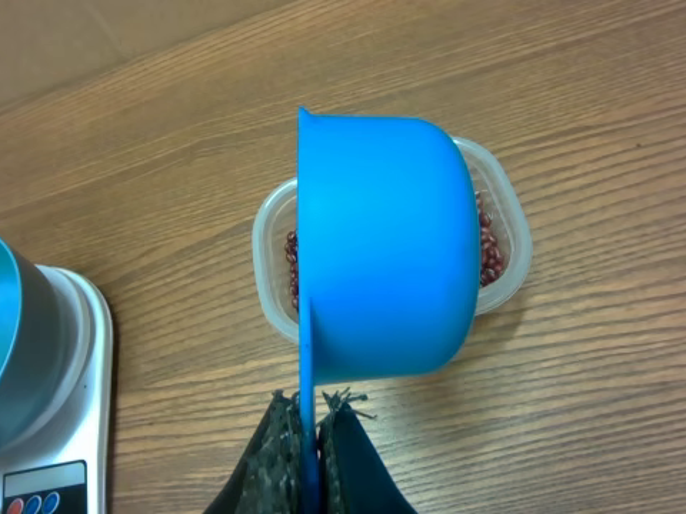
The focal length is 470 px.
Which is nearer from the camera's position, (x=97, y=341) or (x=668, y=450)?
(x=668, y=450)

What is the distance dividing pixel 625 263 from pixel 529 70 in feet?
0.593

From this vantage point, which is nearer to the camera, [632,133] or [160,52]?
[632,133]

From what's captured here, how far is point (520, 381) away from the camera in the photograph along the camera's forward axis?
0.295 meters

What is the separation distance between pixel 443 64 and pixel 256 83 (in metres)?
0.179

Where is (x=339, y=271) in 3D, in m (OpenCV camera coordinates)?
(-0.001, 0.003, 0.081)

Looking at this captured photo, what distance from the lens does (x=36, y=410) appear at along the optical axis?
0.982 feet

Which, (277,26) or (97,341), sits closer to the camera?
(97,341)

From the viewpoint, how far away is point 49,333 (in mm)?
297

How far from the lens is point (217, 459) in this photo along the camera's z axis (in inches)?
12.32

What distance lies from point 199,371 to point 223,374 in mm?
20

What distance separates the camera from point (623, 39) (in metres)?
0.384

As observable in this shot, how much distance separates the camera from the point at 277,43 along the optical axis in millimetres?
468

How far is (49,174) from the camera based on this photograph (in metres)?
0.462

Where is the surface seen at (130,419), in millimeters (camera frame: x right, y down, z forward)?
(-158, 121, 337)

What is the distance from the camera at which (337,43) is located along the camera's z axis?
45.0 cm

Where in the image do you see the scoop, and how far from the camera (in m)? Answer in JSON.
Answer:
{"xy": [385, 244], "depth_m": 0.082}

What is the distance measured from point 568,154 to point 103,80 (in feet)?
1.569
